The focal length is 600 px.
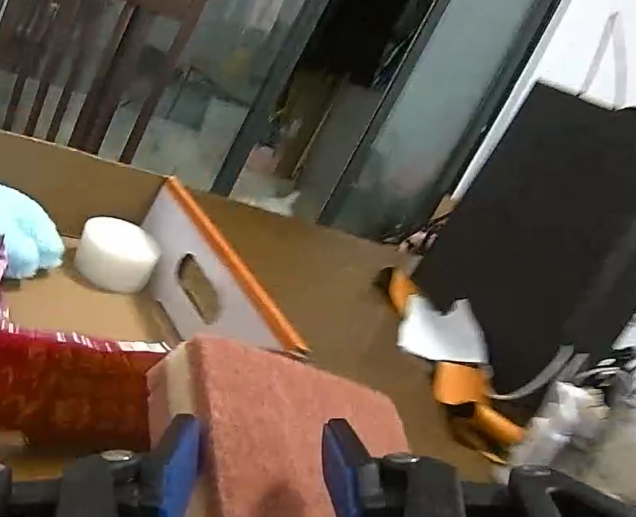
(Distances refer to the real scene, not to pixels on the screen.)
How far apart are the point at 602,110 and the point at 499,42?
2.22 meters

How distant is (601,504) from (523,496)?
0.044 ft

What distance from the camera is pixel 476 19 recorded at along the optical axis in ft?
8.04

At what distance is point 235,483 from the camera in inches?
5.38

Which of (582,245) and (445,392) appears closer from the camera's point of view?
(445,392)

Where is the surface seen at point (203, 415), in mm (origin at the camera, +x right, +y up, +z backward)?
(-29, -39, -144)

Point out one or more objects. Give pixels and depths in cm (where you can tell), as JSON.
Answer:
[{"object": "blue plush", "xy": [9, 228]}, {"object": "white round sponge", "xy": [118, 255], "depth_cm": 39.3}, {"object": "brown-topped sponge", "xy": [280, 440], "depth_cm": 15.4}]

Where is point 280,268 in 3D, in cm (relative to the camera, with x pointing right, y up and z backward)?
(-3.8, -1.0, -60.7)

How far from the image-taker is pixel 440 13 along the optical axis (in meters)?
2.35

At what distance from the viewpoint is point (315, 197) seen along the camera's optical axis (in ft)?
9.19

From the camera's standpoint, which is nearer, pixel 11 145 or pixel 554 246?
pixel 11 145

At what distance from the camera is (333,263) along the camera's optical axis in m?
0.70

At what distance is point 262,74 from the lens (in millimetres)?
2196

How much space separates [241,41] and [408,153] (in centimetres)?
96.7

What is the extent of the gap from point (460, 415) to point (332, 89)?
7.379 ft

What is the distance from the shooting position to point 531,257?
24.69 inches

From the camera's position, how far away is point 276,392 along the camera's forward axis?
0.16m

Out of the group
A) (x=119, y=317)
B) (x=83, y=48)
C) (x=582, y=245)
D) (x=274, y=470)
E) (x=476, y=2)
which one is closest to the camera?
(x=274, y=470)
